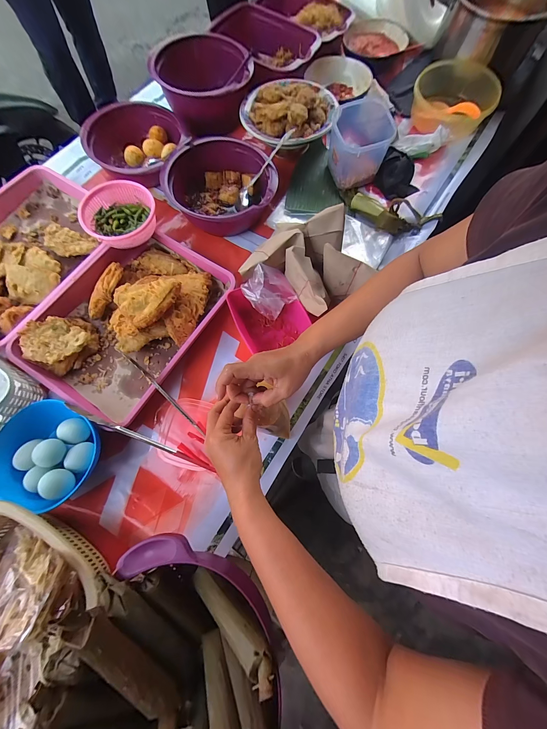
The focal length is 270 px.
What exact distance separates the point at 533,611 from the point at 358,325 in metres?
0.274

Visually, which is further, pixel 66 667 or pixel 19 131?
pixel 19 131

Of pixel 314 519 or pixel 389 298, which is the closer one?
pixel 389 298

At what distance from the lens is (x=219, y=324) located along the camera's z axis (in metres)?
0.547

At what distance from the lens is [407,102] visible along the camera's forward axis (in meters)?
0.710

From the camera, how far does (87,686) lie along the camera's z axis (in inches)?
11.16

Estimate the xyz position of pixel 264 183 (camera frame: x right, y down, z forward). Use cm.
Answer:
(-2.0, -39.5, 58.8)

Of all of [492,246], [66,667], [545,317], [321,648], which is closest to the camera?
[545,317]

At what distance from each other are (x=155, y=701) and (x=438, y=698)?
1.020 feet

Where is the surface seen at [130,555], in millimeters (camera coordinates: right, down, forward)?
(-175, 233, 329)

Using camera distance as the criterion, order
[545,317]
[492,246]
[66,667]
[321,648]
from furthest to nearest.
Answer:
[66,667]
[321,648]
[492,246]
[545,317]

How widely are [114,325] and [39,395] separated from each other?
0.578ft

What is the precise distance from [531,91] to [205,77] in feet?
3.209

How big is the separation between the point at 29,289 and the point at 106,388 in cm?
25.4

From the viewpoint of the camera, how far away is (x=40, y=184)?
0.616 m

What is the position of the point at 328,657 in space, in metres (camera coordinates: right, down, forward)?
(0.044, 0.237, 0.218)

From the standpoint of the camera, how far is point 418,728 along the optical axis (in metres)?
0.170

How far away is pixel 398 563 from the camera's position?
201 millimetres

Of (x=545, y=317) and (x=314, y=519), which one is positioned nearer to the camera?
(x=545, y=317)

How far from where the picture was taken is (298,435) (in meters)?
0.489

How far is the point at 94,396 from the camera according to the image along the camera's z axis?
0.493m

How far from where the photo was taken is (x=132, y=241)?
20.43 inches

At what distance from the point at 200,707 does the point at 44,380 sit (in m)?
0.506
